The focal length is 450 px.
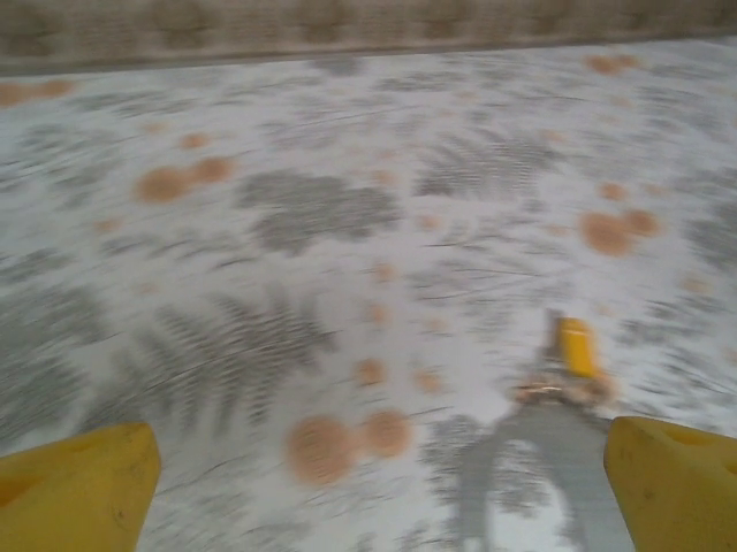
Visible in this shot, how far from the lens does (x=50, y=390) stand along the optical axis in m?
0.26

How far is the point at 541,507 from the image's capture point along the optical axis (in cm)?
25.8

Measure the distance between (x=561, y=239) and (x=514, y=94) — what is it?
192 millimetres

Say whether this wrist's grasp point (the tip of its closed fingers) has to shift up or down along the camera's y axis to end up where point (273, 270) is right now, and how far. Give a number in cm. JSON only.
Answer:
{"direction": "up", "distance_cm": 3.9}

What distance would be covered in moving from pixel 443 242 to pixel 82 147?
307 millimetres

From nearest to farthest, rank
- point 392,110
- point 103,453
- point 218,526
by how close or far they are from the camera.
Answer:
point 103,453, point 218,526, point 392,110

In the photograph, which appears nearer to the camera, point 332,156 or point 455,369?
point 455,369

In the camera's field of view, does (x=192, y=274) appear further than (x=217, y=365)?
Yes

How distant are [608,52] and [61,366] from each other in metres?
0.64

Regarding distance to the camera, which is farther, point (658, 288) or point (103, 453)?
point (658, 288)

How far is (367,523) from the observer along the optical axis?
24.4 cm

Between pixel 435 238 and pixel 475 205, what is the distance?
0.05 meters

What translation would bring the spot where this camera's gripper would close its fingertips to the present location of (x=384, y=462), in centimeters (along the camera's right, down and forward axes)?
(0.5, 7.5, 16.8)

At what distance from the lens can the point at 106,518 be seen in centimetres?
7.8

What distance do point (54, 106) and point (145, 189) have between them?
0.440 ft

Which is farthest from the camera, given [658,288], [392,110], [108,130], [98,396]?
[392,110]

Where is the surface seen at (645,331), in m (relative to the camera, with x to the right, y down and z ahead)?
(0.203, 0.041, 0.331)

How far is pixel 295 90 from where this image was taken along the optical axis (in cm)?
43.6

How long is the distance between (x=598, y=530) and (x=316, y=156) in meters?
0.34

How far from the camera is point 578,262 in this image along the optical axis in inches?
14.15

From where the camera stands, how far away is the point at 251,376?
11.04 inches

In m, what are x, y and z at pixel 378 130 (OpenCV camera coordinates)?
(0.005, -0.137, 0.418)

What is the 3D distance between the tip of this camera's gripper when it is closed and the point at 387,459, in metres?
0.18

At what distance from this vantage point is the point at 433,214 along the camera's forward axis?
370 mm

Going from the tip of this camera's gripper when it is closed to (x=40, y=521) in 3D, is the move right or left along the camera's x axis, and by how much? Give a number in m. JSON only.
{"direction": "left", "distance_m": 0.050}

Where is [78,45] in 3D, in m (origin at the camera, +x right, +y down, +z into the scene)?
(-0.288, -0.228, 0.436)

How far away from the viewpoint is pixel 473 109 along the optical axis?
1.478ft
